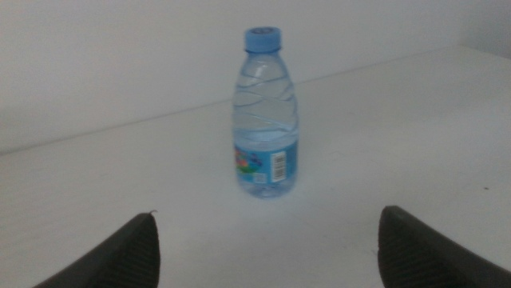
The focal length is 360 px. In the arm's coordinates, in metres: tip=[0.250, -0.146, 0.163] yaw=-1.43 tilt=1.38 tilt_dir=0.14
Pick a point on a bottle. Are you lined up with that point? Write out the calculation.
Bottle: at (266, 120)
Where the gripper would land if it went straight down: below the picture
Error right in the picture ≈ 0.006 m
Error up in the picture ≈ 0.199 m
Picture right, in the arm's axes = (cos(yaw), sin(yaw)) = (cos(-1.43), sin(-1.43)) = (0.140, -0.990)
Picture up, in the arm's axes = (-sin(yaw), cos(yaw)) = (0.990, 0.140)
Move = error right × picture right + error up × picture up = 0.006 × (0.140, -0.990) + 0.199 × (0.990, 0.140) = (0.198, 0.022) m
New position = tip + move = (0.250, -0.146) + (0.198, 0.022) = (0.448, -0.124) m
Distance to move = √(0.198² + 0.022²) = 0.199 m
Lined up (within 0.02 m)? 0.199 ≥ 0.02, so no
